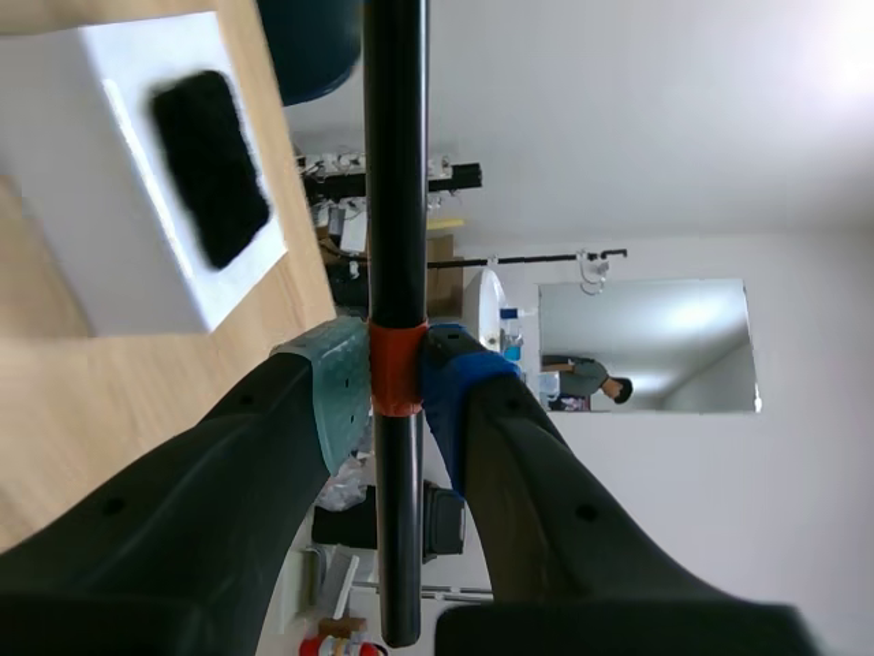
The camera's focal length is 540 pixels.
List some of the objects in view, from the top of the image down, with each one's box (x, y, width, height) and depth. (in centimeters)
1. white box: [0, 12, 285, 323]; 24.5 cm
2. cardboard box: [426, 235, 37, 85]; 246.7 cm
3. wall mirror: [539, 280, 222, 134]; 237.0 cm
4. plastic bottle: [500, 308, 23, 54]; 249.8 cm
5. clear plastic bag: [315, 458, 52, 54]; 205.6 cm

